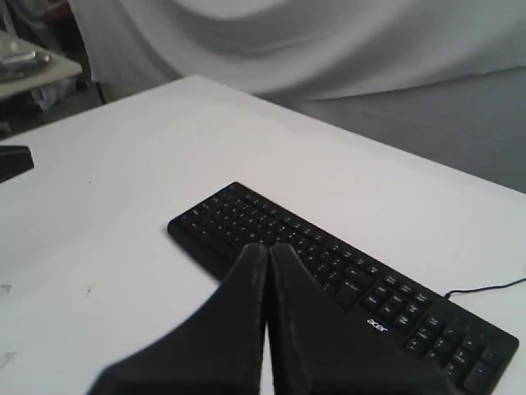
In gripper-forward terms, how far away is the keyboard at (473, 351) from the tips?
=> 203mm
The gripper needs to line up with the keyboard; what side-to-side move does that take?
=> Right by 200mm
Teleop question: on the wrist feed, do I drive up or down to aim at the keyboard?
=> Down
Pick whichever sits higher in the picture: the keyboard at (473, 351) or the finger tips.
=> The finger tips
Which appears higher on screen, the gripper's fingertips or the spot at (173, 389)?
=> The gripper's fingertips
